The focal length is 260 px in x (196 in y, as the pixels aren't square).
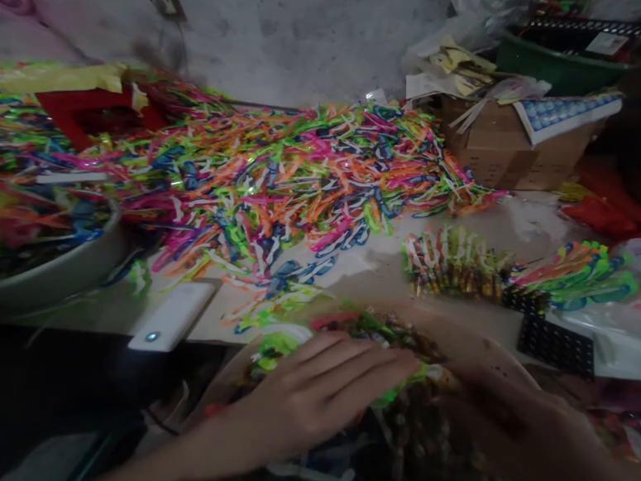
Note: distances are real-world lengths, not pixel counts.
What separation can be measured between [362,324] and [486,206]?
62.6 cm

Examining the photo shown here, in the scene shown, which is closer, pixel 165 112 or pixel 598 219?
pixel 598 219

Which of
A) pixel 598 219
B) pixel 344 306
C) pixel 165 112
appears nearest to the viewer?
pixel 344 306

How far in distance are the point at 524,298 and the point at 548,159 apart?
0.545m

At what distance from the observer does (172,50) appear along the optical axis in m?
1.086

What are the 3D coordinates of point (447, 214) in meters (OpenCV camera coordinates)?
(0.380, -0.100, 0.723)

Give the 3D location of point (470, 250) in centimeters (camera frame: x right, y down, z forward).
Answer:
(32.8, 3.0, 52.9)

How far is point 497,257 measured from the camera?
0.579 metres

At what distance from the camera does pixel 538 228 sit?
25.76 inches

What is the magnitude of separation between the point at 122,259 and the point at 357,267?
531 millimetres

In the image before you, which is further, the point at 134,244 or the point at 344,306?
the point at 134,244

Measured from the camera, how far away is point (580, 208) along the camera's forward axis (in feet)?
2.094

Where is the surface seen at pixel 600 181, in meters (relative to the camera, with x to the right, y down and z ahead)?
(1.112, -0.302, 0.835)

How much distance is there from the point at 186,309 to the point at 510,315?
0.608m

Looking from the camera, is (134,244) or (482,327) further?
(134,244)

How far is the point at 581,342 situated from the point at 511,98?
0.714 metres

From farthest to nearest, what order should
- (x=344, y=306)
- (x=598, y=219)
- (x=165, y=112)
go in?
(x=165, y=112) > (x=598, y=219) > (x=344, y=306)

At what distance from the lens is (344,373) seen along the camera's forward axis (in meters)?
0.179

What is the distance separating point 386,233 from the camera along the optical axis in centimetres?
68.4

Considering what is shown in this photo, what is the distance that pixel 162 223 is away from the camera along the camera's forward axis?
731 millimetres

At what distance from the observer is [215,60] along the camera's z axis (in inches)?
42.58

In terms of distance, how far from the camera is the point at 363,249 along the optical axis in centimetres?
63.9

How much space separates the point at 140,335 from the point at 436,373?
0.513 metres
